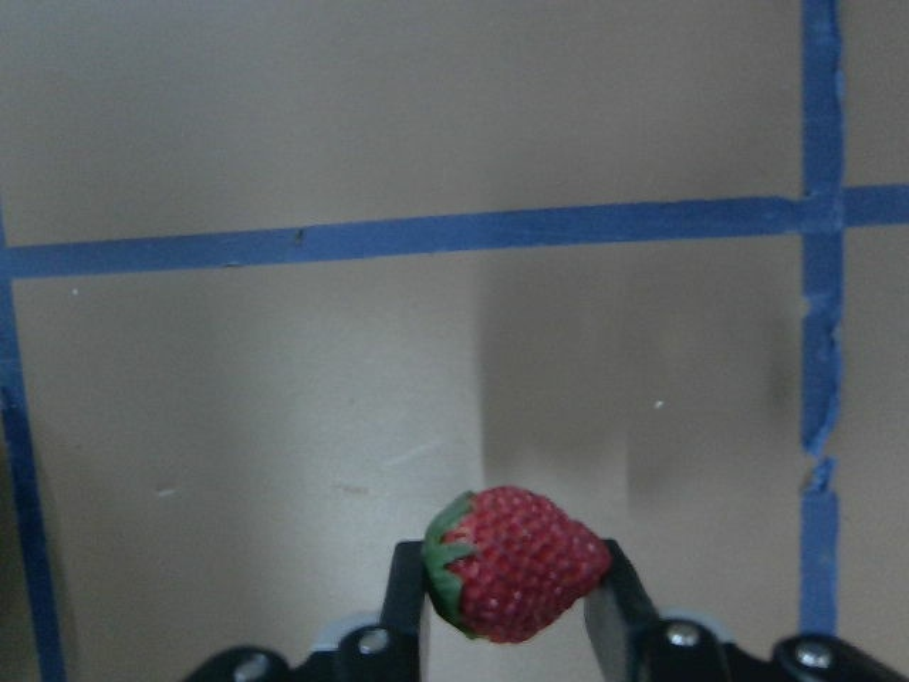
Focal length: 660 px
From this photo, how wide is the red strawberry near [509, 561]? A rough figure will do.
It measures about 3 centimetres.

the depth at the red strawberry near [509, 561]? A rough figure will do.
It's about 13 centimetres away.

